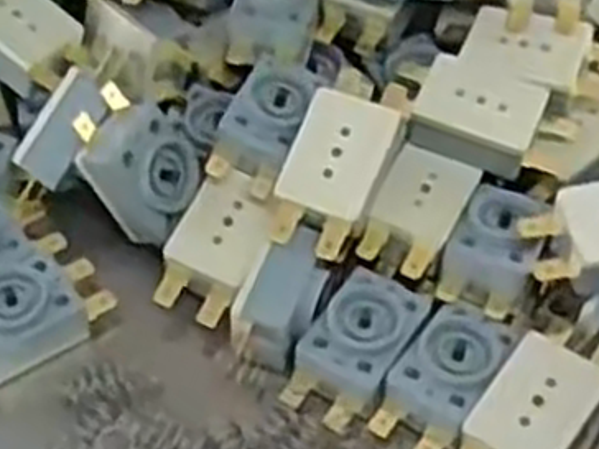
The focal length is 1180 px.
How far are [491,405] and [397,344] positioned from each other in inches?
1.27

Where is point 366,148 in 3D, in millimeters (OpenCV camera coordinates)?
(20, -22, 352)

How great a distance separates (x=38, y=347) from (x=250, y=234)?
2.87 inches

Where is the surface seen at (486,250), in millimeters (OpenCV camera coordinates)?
(56, 8, 355)

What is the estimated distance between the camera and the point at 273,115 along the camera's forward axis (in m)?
0.369

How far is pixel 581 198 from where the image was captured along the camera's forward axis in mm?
336

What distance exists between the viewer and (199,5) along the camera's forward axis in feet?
1.317

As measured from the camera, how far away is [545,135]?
37.6 cm

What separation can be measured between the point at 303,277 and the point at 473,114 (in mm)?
76

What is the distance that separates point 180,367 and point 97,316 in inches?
1.27

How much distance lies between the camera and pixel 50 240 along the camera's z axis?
37.4 cm

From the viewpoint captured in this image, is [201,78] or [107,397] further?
[201,78]

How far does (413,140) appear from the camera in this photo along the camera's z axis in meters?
0.379

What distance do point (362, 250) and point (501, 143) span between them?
0.177ft

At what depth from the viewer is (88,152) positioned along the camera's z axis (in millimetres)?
356

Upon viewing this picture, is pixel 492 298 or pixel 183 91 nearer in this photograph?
pixel 492 298

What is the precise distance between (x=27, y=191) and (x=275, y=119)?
0.085 m

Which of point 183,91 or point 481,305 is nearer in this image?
point 481,305

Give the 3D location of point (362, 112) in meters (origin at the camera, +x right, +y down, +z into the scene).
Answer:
(0.019, -0.033, 0.354)

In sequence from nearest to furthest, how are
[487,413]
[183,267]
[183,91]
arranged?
[487,413] → [183,267] → [183,91]

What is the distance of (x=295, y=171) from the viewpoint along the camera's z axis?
349mm

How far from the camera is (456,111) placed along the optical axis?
0.371m

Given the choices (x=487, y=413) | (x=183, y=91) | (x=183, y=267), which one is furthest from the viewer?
(x=183, y=91)
